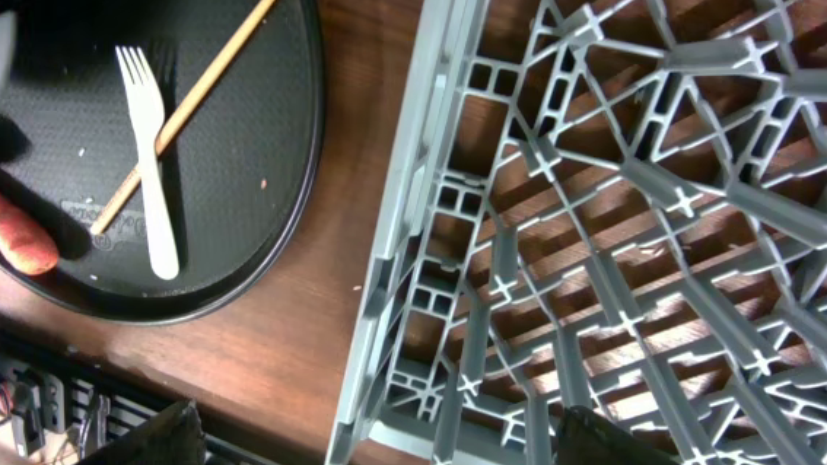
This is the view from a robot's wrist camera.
<question>How far apart are the fingertips and the carrot at <22, 241> in cm?</question>
<answer>37.9</answer>
<question>Gripper needs to go left or right to reach the fork at <145, 101>?</question>
<answer>left</answer>
<question>In gripper-forward terms, how far away is the fork at <145, 101> from the tips in cm?</question>
<answer>25.6</answer>
